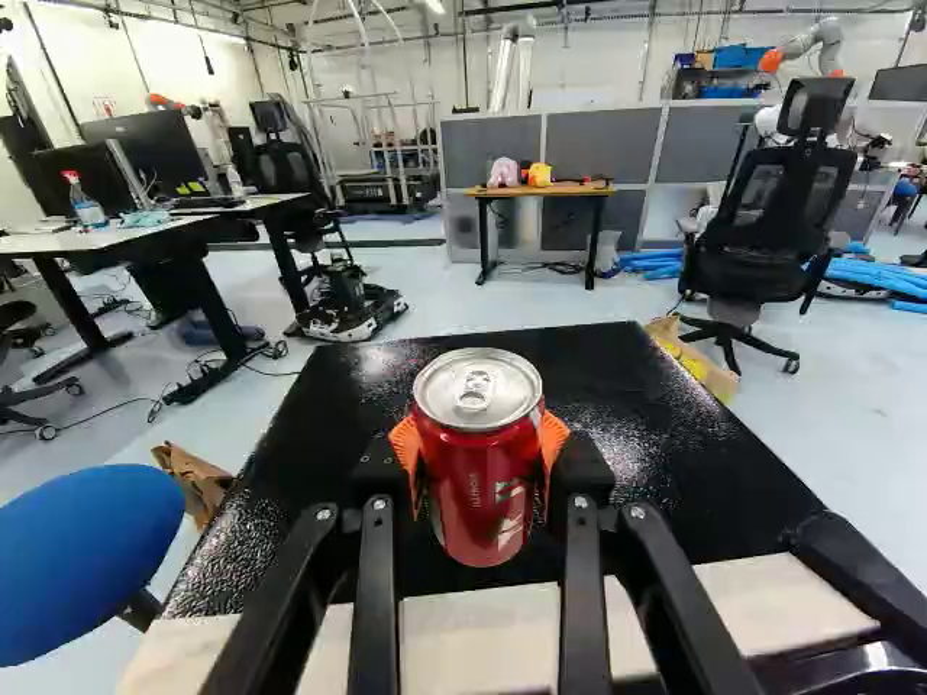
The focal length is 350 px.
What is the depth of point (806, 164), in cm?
118.3
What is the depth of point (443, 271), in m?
3.216
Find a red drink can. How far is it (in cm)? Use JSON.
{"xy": [478, 406], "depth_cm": 13.6}
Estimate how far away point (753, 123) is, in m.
1.870
